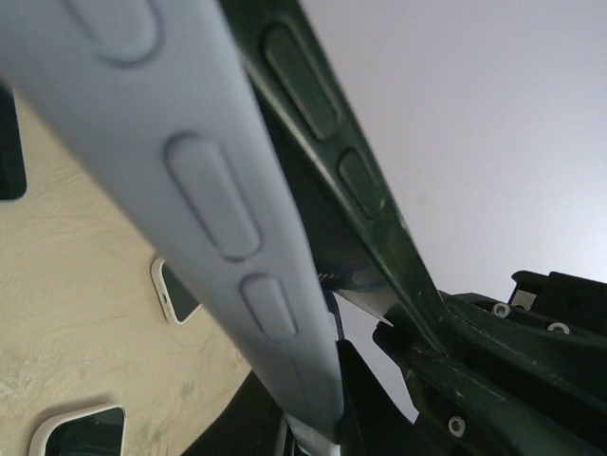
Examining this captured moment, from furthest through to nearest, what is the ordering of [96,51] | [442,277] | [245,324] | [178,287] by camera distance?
[442,277] > [178,287] > [245,324] > [96,51]

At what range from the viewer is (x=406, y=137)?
0.681 metres

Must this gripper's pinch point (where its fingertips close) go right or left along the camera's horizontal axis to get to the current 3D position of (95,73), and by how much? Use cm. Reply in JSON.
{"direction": "left", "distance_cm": 2.1}

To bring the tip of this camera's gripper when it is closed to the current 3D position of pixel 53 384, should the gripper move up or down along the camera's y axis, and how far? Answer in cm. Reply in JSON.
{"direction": "down", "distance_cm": 7.8}

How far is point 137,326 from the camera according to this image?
346 millimetres

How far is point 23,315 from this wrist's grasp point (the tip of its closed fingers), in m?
0.246

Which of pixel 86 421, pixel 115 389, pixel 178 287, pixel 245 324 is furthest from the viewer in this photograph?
pixel 178 287

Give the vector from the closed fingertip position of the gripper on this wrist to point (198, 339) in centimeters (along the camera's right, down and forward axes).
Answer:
(-12.7, 9.7, 34.1)

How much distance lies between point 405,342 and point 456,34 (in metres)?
0.684

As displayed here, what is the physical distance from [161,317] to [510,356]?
13.85 inches

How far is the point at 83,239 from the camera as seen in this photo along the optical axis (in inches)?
11.68

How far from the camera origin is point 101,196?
0.317m

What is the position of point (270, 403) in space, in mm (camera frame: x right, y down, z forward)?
(-6, 30, 63)

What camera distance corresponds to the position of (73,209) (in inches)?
11.38

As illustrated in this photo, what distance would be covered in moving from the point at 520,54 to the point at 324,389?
72.2 cm

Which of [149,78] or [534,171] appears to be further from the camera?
[534,171]

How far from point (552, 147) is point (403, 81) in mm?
277

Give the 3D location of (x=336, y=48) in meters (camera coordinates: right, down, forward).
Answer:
(0.058, -0.335, 0.687)

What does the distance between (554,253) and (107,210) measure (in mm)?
697

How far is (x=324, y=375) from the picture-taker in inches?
2.47

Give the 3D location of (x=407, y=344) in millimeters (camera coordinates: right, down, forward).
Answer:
(27, 31, 98)

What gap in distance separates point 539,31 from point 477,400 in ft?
2.321

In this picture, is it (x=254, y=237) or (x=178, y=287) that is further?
(x=178, y=287)

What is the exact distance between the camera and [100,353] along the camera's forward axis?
30.4 centimetres

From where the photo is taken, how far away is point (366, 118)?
0.694 m

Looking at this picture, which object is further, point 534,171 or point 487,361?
point 534,171

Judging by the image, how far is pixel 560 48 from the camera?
1.945ft
